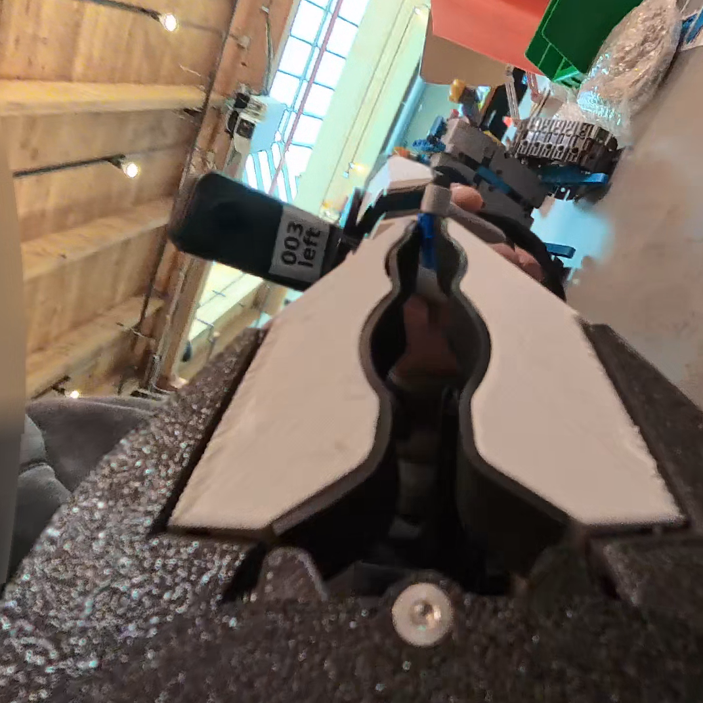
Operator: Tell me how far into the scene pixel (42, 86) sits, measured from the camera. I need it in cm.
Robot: Estimated at 359.5 centimetres.
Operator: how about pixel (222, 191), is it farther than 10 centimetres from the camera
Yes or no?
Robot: Yes.
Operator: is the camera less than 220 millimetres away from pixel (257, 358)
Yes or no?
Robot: Yes.
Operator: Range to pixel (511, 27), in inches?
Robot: I'd say 28.8 inches.
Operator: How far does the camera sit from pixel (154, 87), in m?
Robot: The camera is 4.664 metres from pixel (154, 87).
